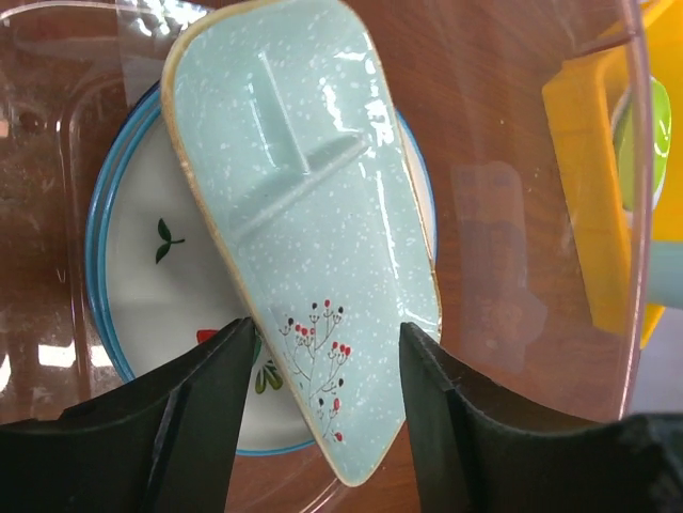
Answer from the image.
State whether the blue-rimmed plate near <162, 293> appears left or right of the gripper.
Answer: left
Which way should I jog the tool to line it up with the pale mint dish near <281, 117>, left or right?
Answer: left
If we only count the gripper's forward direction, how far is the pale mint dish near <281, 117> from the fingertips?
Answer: 8.4 centimeters
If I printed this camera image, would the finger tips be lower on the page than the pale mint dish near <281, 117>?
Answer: yes
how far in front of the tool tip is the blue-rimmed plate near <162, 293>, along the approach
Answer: 2.8 centimeters
